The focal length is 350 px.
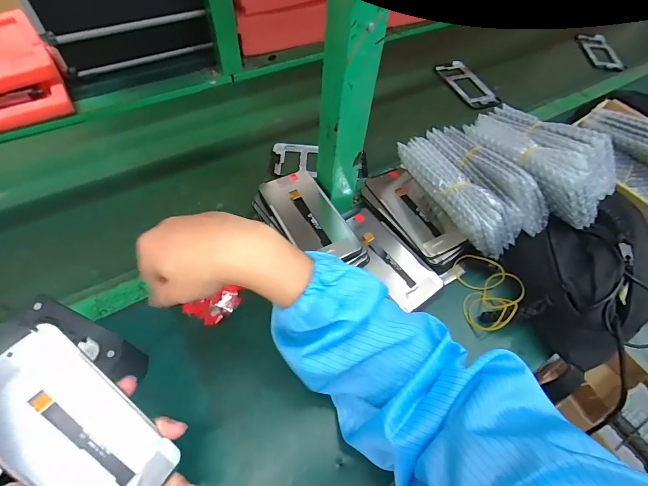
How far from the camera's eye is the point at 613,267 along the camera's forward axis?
375mm

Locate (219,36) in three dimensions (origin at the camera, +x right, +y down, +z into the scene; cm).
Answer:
(-19.1, -38.0, 63.9)

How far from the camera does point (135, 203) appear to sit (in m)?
0.541

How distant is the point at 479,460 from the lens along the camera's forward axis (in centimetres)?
22.6

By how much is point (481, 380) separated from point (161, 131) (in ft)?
2.036

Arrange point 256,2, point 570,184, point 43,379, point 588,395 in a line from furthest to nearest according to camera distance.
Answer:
point 588,395, point 256,2, point 570,184, point 43,379

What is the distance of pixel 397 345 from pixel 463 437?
7.9cm

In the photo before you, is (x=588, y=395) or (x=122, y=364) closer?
(x=122, y=364)

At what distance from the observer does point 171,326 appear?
1.346 ft

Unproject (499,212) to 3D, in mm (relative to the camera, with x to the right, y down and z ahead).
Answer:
(204, -35, 404)

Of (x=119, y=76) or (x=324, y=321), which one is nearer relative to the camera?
(x=324, y=321)

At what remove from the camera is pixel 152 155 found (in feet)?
1.928

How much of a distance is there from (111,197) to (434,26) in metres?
0.855

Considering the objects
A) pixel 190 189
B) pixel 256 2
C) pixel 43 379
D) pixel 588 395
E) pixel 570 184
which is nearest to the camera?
pixel 43 379

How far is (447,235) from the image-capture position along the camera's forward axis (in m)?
0.472

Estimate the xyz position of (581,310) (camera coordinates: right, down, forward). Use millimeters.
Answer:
(287, 75, 388)

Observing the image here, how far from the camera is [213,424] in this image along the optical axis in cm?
37.7

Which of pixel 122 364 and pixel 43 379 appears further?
pixel 122 364

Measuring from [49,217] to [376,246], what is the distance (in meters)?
0.487

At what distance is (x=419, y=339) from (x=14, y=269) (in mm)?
566

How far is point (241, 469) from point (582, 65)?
1.054 meters

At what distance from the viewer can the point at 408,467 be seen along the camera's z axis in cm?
28.2

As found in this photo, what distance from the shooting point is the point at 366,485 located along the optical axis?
338 mm
